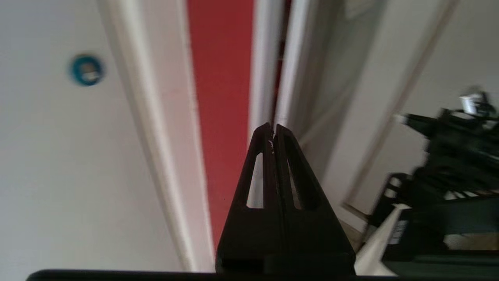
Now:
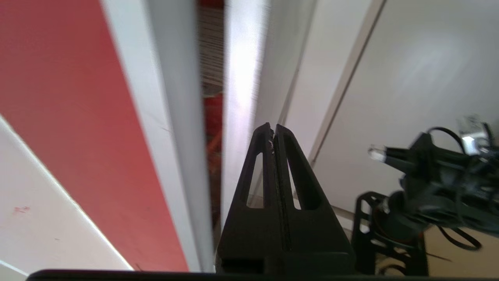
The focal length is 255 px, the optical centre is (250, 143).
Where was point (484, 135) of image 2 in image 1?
[478, 96]
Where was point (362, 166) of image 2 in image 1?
hidden
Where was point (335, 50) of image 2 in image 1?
[396, 60]
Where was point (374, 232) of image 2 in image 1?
[398, 198]
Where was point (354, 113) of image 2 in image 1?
hidden
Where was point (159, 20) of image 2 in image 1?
out of view
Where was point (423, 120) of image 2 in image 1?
hidden
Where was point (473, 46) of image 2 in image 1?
out of view
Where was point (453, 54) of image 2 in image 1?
out of view
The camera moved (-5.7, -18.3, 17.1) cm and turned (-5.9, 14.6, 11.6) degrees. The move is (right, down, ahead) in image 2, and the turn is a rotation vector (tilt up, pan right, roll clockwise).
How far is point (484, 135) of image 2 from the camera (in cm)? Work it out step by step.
In image 1: (478, 96)
Lens distortion: small
Without the rotation = (478, 96) rotated by (5.9, -14.6, -11.6) degrees = (372, 45)
Parallax in x = 372 - 484 = -112 px
Pixels from centre = 372 - 250 = 122 px
Depth = (focal length * move right - pixels from centre * move ahead) / parallax = (255 * (-5.7) - 122 * 17.1) / (-112) = (-1453.5 - 2086.2) / (-112) = -3539.7 / (-112) = 31.6 cm
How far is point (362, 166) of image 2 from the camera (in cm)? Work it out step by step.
In image 1: hidden, so can't triangulate
Depth ~ 112.4 cm
